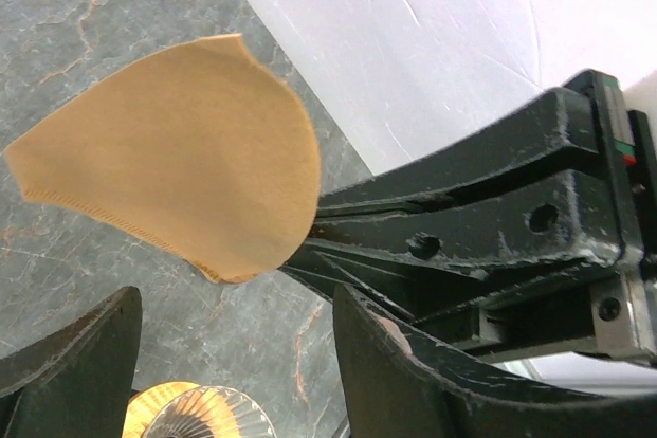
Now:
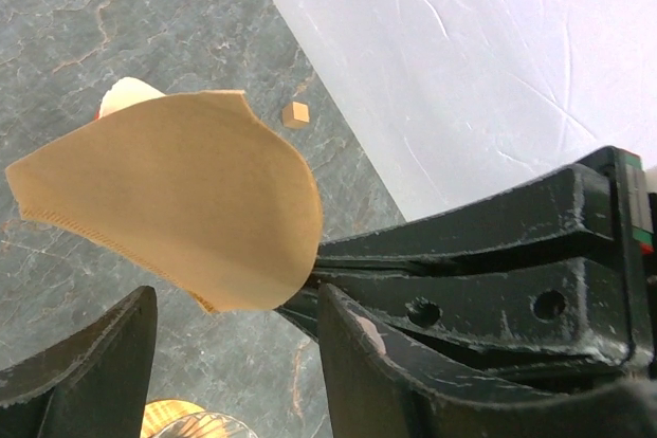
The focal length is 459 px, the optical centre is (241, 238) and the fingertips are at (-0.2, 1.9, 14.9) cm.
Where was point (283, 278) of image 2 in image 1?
[285, 233]
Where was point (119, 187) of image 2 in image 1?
[117, 156]
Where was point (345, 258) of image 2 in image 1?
[344, 206]
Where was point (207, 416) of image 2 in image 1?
[211, 390]
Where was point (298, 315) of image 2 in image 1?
[302, 272]
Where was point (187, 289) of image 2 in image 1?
[191, 259]
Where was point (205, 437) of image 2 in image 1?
[211, 413]
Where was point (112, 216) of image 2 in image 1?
[109, 189]
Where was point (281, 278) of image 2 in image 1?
[284, 233]
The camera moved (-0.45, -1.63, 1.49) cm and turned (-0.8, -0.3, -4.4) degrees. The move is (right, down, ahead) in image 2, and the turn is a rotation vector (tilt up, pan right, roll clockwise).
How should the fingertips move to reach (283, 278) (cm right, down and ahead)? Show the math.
Match in image 1: (285, 233)
Lens distortion: small
With the camera's turn undone = (285, 233) rotated by (0.8, 0.3, 4.4) degrees = (288, 230)
Shift in y = 230 - 278 = -48 px
Pixels from centre = 230 - 238 = -8 px
Depth = (focal length * move down - pixels from centre * move ahead) / shift = (459 * (-1.63) - (-8) * 1.49) / (-48) = (-748.17 - (-11.92)) / (-48) = -736.25 / (-48) = 15.3 cm
Right of the camera = (x - centre x) * depth / focal length = (283 - 241) * 15.3 / 459 = 1.4 cm
Down from the camera = (y - centre y) * depth / focal length = (278 - 238) * 15.3 / 459 = 1.3 cm
Offset = (right, down, depth) - fingertips = (1.4, 1.3, 15.3) - (-0.2, 1.9, 14.9) = (1.6, -0.6, 0.4) cm
If I closed now, would that point be between the fingertips? maybe
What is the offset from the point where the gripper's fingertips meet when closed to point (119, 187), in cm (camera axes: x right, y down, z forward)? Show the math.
Match in image 1: (117, 156)
Lens distortion: small
With the camera's turn undone = (117, 156) rotated by (0.8, 0.3, 4.4) degrees = (126, 140)
Shift in y = 140 - 187 = -47 px
Pixels from centre = 140 - 238 = -98 px
Depth = (focal length * move down - pixels from centre * move ahead) / shift = (459 * (-1.63) - (-98) * 1.49) / (-47) = (-748.17 - (-146.02)) / (-47) = -602.15 / (-47) = 12.8 cm
Right of the camera = (x - centre x) * depth / focal length = (119 - 241) * 12.8 / 459 = -3.4 cm
Down from the camera = (y - centre y) * depth / focal length = (187 - 238) * 12.8 / 459 = -1.4 cm
Offset = (right, down, depth) - fingertips = (-3.4, -1.4, 12.8) - (-0.2, 1.9, 14.9) = (-3.2, -3.3, -2.1) cm
If I closed now, would that point be between the fingertips? no
